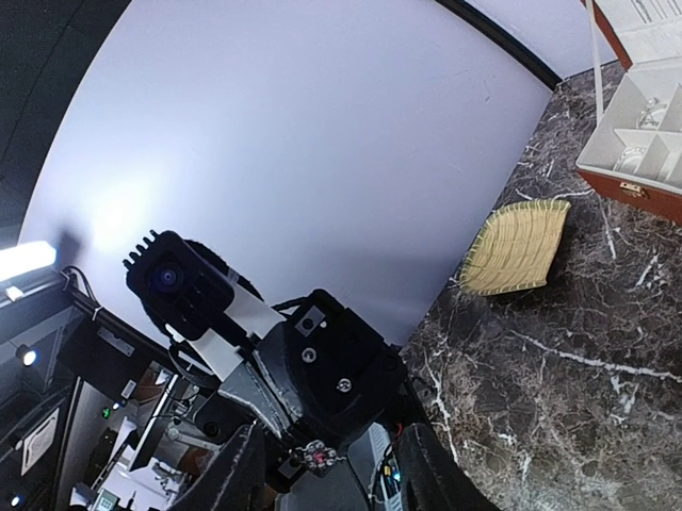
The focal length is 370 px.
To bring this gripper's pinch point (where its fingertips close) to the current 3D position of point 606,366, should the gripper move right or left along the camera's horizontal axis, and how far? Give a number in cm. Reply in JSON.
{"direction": "right", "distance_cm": 26.9}

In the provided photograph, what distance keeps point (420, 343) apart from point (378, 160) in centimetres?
36.7

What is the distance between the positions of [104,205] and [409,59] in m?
0.726

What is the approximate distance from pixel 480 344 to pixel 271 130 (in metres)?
0.542

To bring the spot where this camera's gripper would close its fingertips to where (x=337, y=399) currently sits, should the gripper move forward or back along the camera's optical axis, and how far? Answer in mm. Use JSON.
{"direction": "forward", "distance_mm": 65}

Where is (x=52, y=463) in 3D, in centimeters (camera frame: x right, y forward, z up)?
(-405.3, 363.9, -301.6)

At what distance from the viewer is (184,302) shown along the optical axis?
16.7 cm

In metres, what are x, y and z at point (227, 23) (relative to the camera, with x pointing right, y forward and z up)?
(-0.218, 0.642, 0.491)

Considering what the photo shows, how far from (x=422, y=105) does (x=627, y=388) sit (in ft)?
2.068

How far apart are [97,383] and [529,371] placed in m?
0.970

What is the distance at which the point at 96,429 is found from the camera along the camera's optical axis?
186.16 inches

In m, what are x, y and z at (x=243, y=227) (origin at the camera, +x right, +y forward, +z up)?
(-0.175, 0.715, 0.059)

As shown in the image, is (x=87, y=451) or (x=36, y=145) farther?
(x=87, y=451)

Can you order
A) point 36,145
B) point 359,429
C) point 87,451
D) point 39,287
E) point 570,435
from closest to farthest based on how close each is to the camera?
1. point 359,429
2. point 570,435
3. point 39,287
4. point 36,145
5. point 87,451

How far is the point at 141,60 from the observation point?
25.26 inches

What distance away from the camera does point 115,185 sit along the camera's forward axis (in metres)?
0.685

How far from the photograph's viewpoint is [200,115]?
2.207ft

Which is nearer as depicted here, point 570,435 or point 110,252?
point 570,435

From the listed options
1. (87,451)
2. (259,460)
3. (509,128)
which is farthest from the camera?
(87,451)

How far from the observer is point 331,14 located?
2.138ft

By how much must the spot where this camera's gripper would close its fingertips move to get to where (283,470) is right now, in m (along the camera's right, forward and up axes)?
(-0.025, 0.076, -0.061)

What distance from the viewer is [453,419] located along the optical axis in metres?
0.450

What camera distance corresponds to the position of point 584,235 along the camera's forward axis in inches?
15.59

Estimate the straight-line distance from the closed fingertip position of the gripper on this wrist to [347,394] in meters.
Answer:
0.069

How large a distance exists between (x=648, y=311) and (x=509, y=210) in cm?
32.8

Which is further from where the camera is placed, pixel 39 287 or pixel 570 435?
pixel 39 287

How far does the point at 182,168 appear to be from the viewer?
2.259ft
